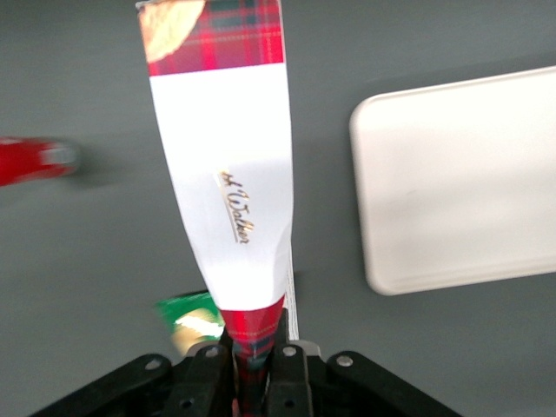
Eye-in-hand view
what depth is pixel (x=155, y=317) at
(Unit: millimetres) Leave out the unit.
485

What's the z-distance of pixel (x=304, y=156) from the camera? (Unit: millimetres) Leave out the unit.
435

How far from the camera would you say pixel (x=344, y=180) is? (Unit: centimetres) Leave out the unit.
44.2

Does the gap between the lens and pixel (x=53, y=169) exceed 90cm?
nope

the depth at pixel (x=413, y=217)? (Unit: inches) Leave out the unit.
17.7

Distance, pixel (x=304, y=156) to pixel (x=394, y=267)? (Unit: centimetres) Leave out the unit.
19.7

